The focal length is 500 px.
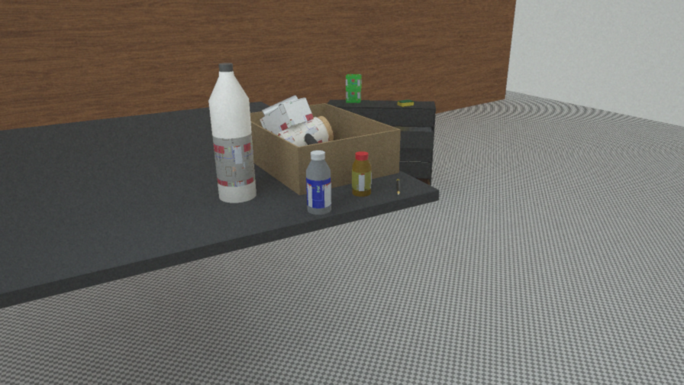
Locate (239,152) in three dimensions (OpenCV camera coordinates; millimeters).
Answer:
(-232, -90, 1118)

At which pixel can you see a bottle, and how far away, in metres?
(232,138), 1.101 metres

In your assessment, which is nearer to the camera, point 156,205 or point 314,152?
point 314,152

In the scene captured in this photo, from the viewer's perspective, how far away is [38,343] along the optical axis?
1.86 meters

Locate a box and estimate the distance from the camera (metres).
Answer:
[287, 116], 1.307 metres

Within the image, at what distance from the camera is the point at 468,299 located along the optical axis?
2.10 m

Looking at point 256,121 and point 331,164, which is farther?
point 256,121

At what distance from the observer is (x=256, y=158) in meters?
1.40

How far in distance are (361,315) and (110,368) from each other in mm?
936

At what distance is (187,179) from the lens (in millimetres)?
1309

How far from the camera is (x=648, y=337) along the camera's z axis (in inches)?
73.23

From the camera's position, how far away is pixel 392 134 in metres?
1.29

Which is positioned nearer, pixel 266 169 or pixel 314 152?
pixel 314 152

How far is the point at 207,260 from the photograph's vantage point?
2.43 metres

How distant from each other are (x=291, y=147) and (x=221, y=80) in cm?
22.4

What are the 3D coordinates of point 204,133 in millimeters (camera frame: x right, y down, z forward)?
(-481, -208, 1739)

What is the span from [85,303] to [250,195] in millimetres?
1346

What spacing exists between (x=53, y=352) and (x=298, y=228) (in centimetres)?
132.0

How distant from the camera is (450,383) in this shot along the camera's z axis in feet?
5.42
